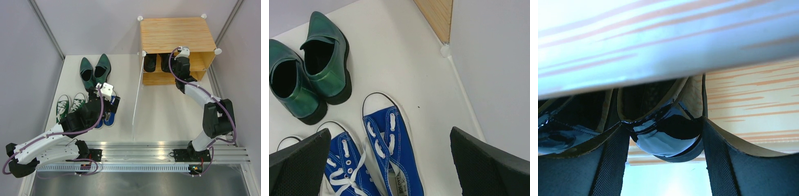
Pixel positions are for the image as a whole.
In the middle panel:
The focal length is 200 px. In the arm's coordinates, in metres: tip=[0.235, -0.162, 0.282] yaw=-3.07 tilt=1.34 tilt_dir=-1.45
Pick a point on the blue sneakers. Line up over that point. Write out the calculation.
Blue sneakers: pixel (391, 157)
Going straight down, the gripper lands at: (414, 174)
Error right in the image ≈ -0.038 m
Error up in the image ≈ 0.027 m
Image right, in the arm's axes = (cos(yaw), sin(yaw)) = (cos(-3.07), sin(-3.07)) = (-0.997, -0.072)
Image up, in the arm's axes = (-sin(yaw), cos(yaw)) = (0.072, -0.997)
Move = error right × image right + error up × image up = -0.038 × (-0.997, -0.072) + 0.027 × (0.072, -0.997) = (0.040, -0.024) m
New position = tip + move = (0.235, -0.162) + (0.040, -0.024) = (0.275, -0.186) m
Distance to move = √(0.040² + (-0.024)²) = 0.047 m
Lined up already (within 0.02 m)? 0.047 ≥ 0.02, so no
